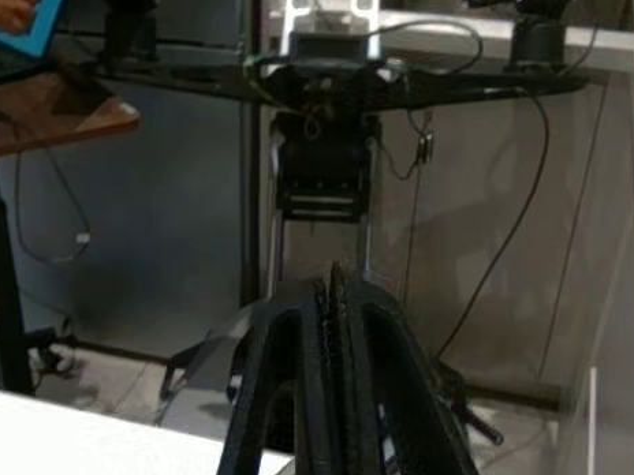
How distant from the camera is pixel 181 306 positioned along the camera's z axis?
1834 millimetres

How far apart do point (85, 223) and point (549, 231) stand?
903mm

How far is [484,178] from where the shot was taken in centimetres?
163.3

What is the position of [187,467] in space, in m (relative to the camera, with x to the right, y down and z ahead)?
(-0.096, 0.169, 0.625)

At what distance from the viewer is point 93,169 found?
67.17 inches

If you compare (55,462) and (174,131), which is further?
(174,131)

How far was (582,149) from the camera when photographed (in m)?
1.56

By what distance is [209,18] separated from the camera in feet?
5.20

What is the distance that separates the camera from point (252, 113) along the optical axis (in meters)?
1.57

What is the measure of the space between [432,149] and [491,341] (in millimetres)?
477

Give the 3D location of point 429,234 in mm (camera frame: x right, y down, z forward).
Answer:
(210, -2, 1712)

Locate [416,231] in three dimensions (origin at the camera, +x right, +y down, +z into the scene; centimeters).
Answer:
(18.4, -0.7, 172.1)

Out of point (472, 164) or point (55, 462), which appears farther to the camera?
point (472, 164)

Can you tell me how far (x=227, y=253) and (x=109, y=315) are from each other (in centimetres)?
37.2

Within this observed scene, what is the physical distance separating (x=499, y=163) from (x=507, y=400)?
533mm

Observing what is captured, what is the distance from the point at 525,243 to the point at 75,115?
2.778 feet

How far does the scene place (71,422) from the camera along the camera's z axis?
66.1 centimetres

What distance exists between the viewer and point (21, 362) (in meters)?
1.64

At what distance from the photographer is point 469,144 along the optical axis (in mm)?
1611

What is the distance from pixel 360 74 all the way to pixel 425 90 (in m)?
0.14
